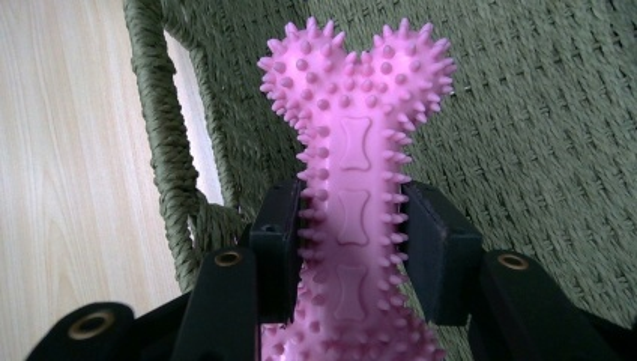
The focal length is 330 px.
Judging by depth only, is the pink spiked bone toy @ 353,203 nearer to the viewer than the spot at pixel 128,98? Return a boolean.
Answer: true
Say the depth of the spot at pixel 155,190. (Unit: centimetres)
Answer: 23.9 cm
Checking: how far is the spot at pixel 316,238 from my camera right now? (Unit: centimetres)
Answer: 7.8 cm
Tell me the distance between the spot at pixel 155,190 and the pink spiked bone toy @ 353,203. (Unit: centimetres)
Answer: 20.5 cm
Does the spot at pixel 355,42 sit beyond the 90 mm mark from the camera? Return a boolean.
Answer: true
